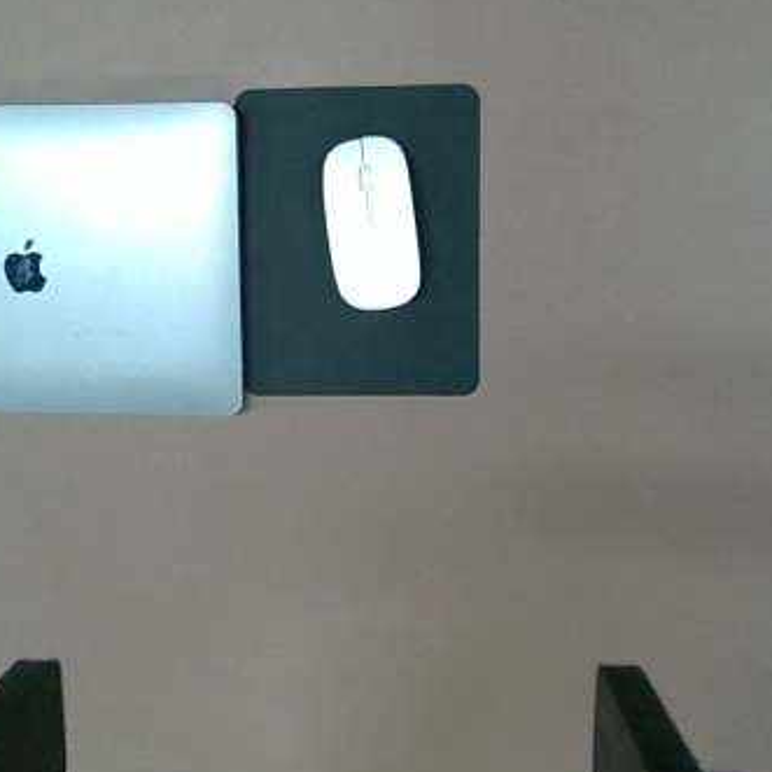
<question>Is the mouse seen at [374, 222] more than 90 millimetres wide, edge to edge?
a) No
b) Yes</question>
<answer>a) No</answer>
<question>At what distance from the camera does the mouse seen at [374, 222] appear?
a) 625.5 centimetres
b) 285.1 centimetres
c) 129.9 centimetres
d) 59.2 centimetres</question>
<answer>d) 59.2 centimetres</answer>
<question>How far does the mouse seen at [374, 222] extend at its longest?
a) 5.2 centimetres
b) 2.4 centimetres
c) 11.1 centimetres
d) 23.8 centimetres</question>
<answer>c) 11.1 centimetres</answer>
